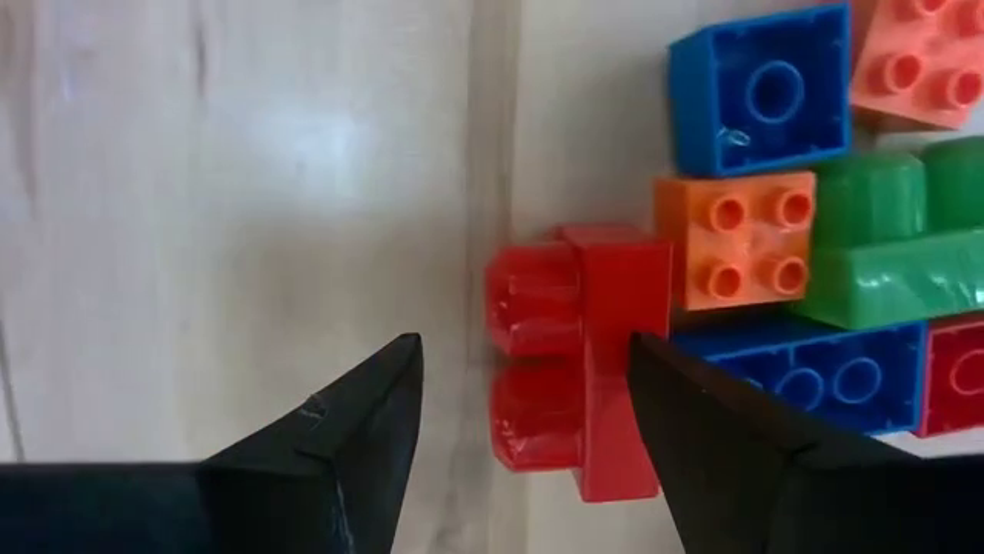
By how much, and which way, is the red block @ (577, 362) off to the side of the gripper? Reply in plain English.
10 mm right, approximately.
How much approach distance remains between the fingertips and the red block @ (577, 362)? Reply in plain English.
8 mm in the pointing direction.
